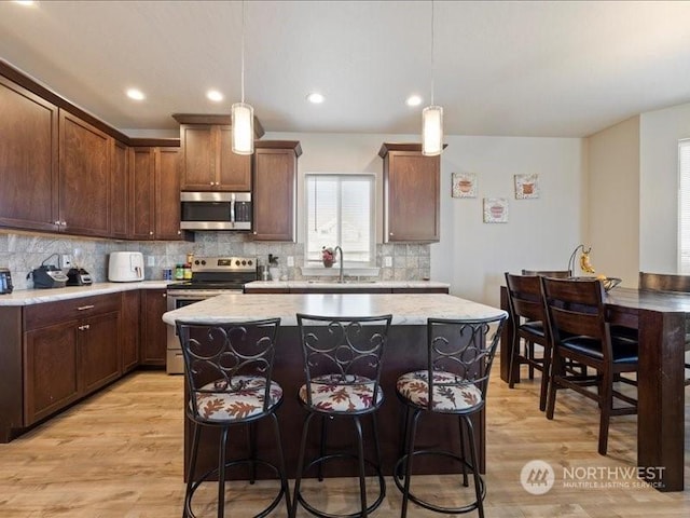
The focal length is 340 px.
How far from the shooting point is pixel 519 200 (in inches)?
167

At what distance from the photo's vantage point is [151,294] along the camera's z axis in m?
3.41

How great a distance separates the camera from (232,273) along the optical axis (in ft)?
12.8

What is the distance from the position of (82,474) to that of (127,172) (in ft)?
9.64

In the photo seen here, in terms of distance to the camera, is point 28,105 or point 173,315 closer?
point 173,315

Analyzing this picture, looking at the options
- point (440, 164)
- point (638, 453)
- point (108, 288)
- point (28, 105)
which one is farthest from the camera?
point (440, 164)

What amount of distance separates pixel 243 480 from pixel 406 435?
0.90 meters

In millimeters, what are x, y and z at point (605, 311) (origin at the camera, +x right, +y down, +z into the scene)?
(1574, 316, 2033)

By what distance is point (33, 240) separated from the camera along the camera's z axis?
2951 mm

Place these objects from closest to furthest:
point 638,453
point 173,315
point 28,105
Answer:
point 173,315
point 638,453
point 28,105

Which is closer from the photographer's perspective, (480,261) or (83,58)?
(83,58)

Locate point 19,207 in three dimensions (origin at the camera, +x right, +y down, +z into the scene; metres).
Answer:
(-2.28, -0.36, 2.36)

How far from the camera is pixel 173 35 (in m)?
2.29

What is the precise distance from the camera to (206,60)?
2582 millimetres

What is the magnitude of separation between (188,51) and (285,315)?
7.14ft

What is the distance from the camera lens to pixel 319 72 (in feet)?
9.03

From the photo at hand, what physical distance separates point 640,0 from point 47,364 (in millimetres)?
4420

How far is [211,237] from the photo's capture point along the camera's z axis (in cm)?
399

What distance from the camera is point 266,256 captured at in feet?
13.3

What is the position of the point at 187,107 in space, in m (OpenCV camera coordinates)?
(-1.59, -1.52, 3.38)

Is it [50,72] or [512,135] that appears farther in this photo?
[512,135]

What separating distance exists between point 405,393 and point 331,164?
10.3 feet

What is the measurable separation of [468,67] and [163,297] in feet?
11.4
